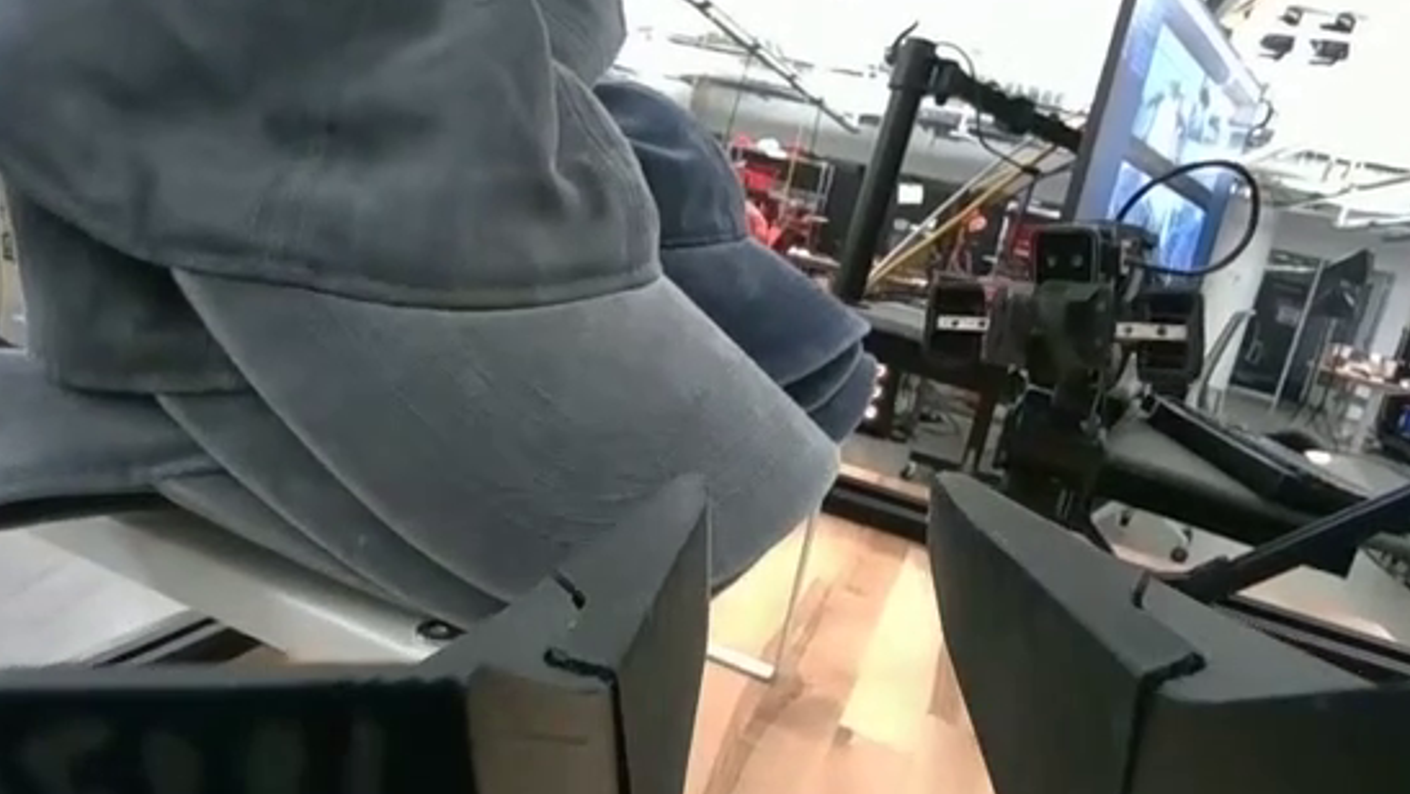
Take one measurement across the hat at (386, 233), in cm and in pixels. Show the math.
Real size ≈ 14.2 cm
Edges: (71, 385), (612, 126)
Size in pixels = √((612 - 71)² + (385 - 126)²) = 600 px
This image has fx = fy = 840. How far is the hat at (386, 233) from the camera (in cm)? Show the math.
Distance = focal length · real size / size in pixels = 840 · 14.2 / 600 = 19.9 cm
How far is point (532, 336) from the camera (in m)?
0.198
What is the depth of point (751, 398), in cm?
22.4
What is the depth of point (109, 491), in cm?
18.6
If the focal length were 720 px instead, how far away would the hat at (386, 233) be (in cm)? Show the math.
Distance = focal length · real size / size in pixels = 720 · 14.2 / 600 = 17.0 cm
